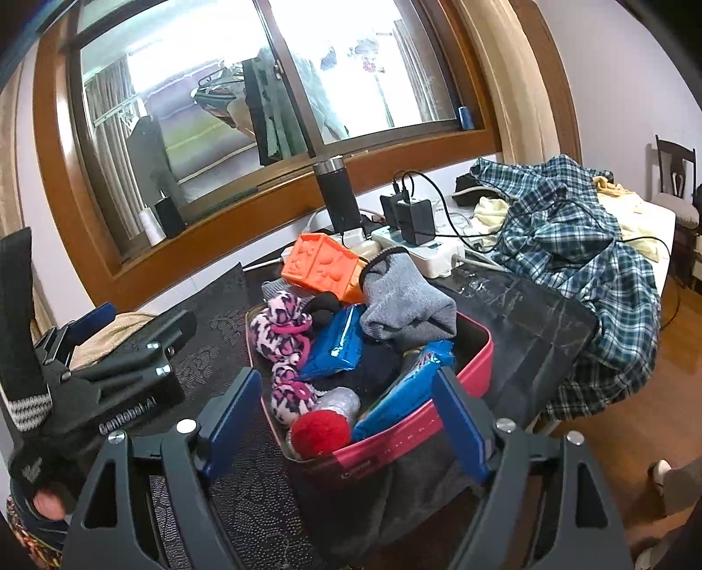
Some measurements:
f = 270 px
Prompt: how far the red container at pixel (408, 433) from the spot at (137, 197)
Measure in m.
Response: 1.894 m.

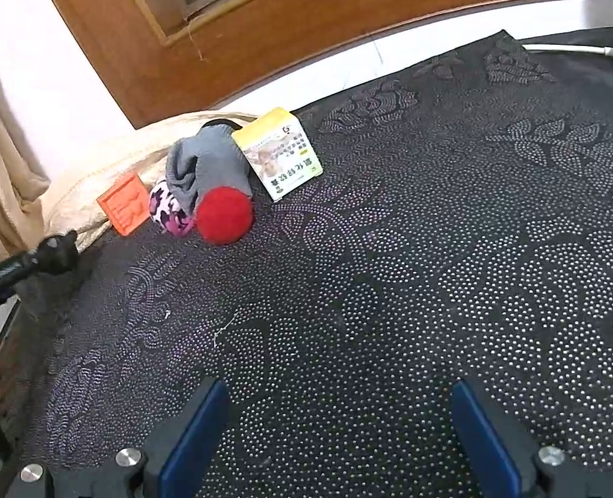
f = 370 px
Prompt: how far the spot at (512, 474) from the orange cube at pixel (125, 205)
Measure in m.
Response: 0.414 m.

